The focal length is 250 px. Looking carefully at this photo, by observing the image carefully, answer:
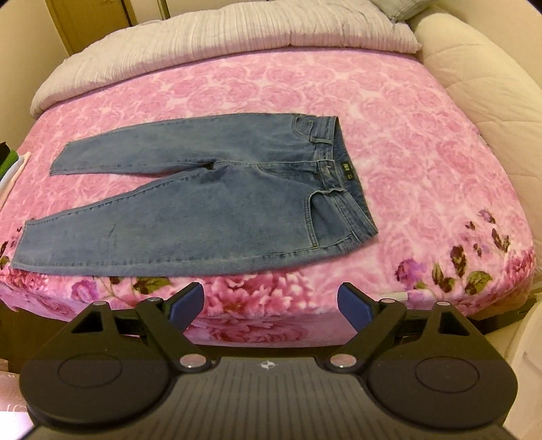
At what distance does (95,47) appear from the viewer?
86.7cm

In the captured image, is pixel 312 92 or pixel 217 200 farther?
pixel 312 92

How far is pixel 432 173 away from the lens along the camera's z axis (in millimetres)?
480

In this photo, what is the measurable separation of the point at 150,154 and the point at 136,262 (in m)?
0.30

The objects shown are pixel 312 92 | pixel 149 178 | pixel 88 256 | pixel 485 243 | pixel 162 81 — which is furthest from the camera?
pixel 162 81

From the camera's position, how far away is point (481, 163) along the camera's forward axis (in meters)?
0.48

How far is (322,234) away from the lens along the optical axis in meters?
0.42

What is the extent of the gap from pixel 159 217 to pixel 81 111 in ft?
2.73

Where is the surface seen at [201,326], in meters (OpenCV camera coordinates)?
(-0.128, 0.182, 0.436)

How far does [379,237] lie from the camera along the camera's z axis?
1.371 ft

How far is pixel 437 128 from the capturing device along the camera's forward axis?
1.805 feet

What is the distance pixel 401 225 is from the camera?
426mm

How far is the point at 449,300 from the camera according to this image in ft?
1.15

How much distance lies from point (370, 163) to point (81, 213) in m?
0.69

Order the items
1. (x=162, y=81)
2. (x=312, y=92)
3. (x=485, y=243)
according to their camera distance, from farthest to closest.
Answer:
1. (x=162, y=81)
2. (x=312, y=92)
3. (x=485, y=243)

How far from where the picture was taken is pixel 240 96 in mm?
668

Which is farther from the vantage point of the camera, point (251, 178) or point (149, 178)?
point (149, 178)

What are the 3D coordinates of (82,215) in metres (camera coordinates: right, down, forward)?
(-0.460, -0.035, 0.495)

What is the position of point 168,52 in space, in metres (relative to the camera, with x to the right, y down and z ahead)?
(-0.405, -0.709, 0.768)

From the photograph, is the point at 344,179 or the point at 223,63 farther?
the point at 223,63

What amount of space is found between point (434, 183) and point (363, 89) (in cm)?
38.8

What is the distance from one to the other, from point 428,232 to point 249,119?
494 mm

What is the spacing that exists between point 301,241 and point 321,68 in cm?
65.9
